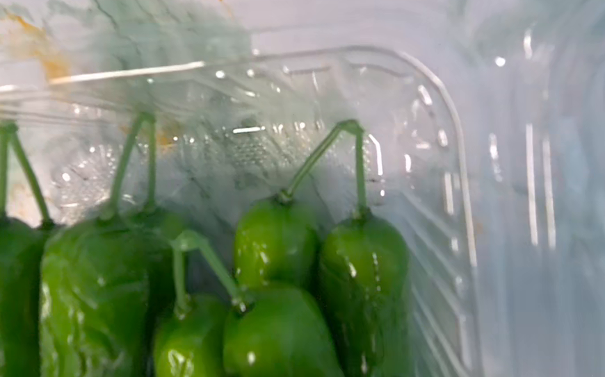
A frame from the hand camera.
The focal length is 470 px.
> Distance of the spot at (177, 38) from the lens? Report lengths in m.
Around 0.129 m.
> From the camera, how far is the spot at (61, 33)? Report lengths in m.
About 0.133 m.
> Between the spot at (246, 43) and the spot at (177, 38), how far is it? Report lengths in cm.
Straight line: 2.0 cm.
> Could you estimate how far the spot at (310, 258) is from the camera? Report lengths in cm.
Somewhere near 11.1 cm.
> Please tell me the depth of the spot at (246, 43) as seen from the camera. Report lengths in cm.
I'd estimate 12.8 cm.
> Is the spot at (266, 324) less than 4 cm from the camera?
no
